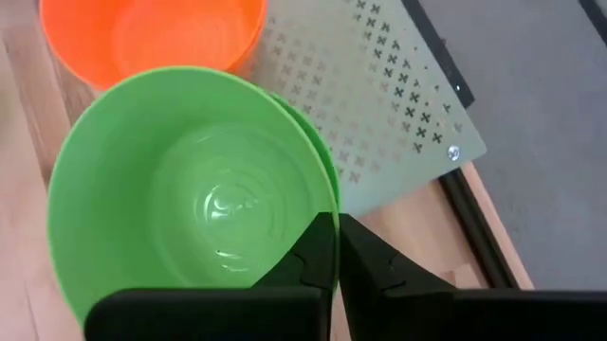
How far to the left or right of where the gripper is pointing is the orange bowl at pixel 117,38? Don't use digits. One hundred twenty-five millimetres to the left.
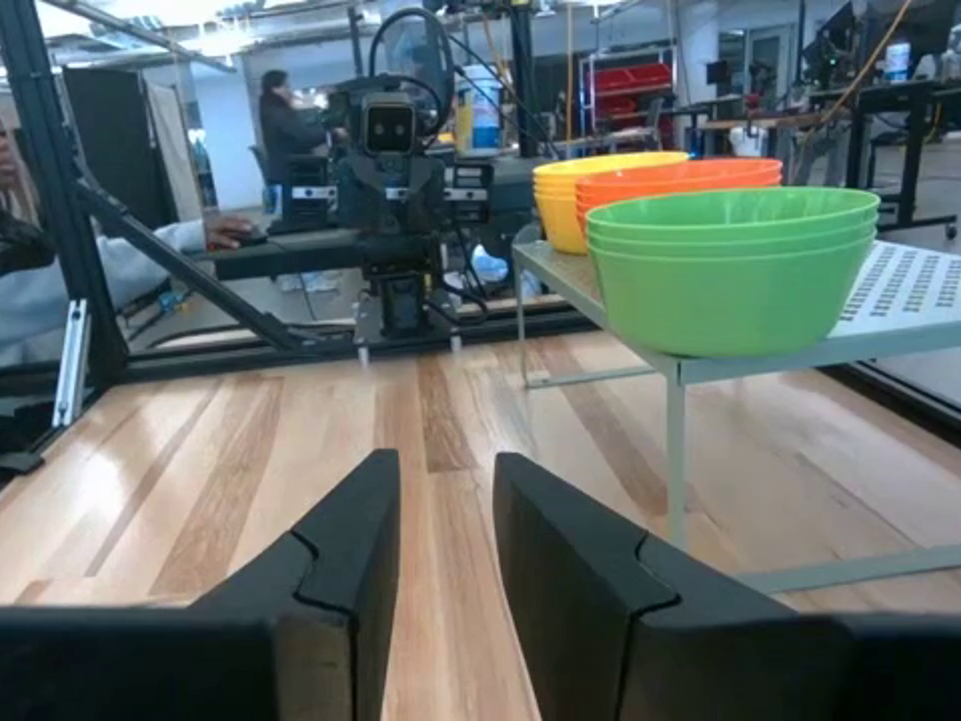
How far to the left or right of where the gripper is pointing is the bowl at pixel 757,303? Don't use digits. One hundred thirty-six millimetres to the right.
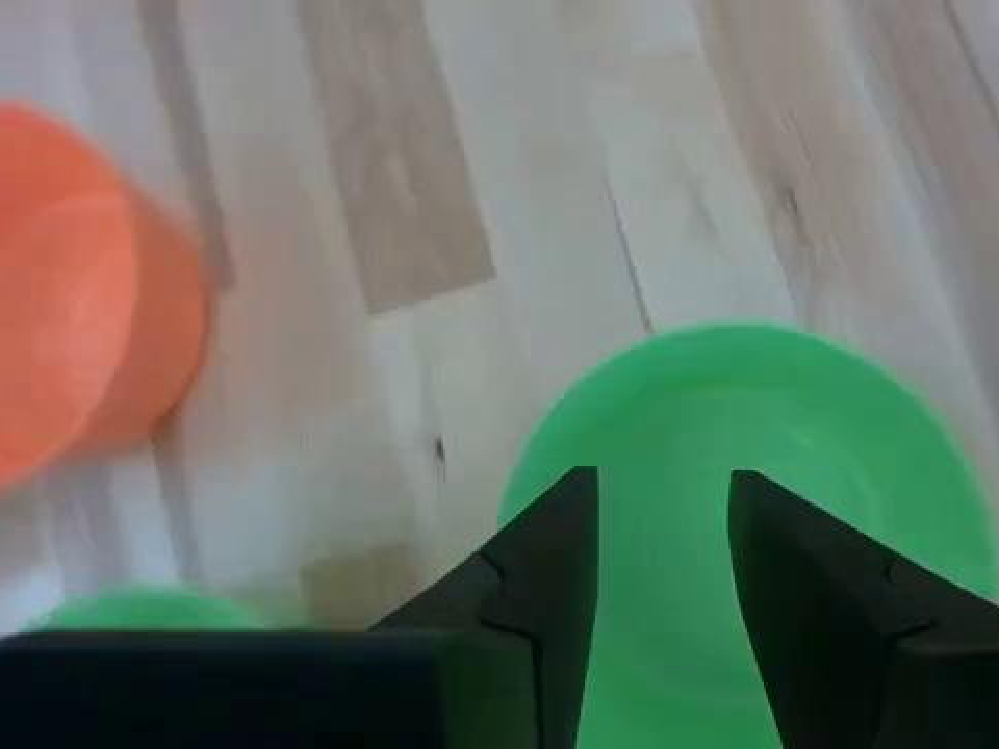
How far to the left or right of where the gripper is pointing is the orange bowl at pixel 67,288? Don't use digits. Two hundred three millimetres to the left.
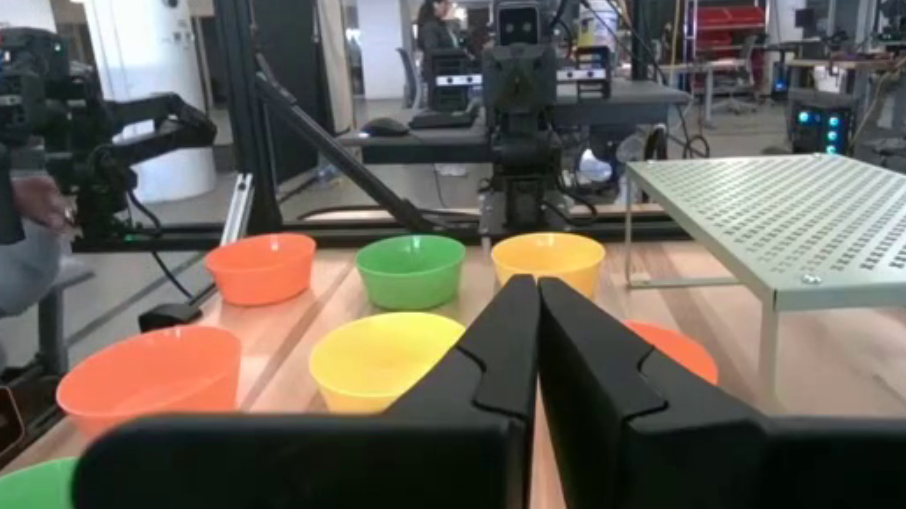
How far to the left or right of where the gripper is pointing is the yellow bowl at pixel 376,355? Don't use digits. Ninety-six millimetres to the left.
